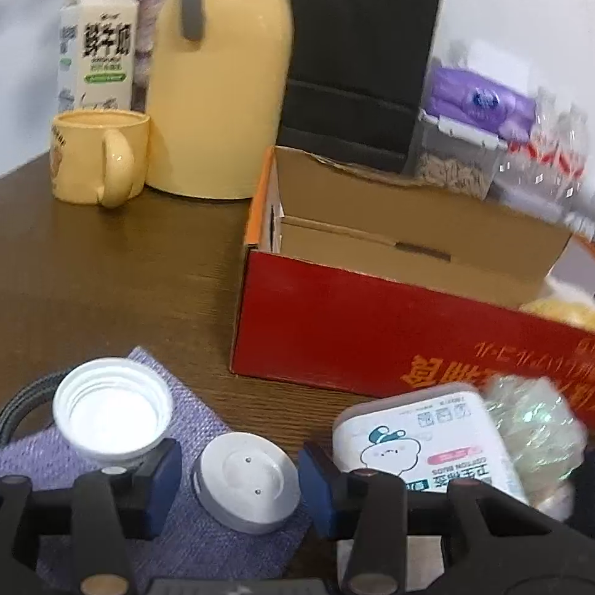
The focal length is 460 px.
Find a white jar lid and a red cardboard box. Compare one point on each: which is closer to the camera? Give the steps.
White jar lid: pixel (245, 479), depth ≈ 13.9 cm
Red cardboard box: pixel (378, 285), depth ≈ 19.0 cm
Comparison: 13.9 < 19.0
Closer to the camera: white jar lid
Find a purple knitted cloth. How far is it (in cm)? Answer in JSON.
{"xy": [194, 546], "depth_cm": 13.3}
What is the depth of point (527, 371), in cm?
20.9
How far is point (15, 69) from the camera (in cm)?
58.5
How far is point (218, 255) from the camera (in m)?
0.344
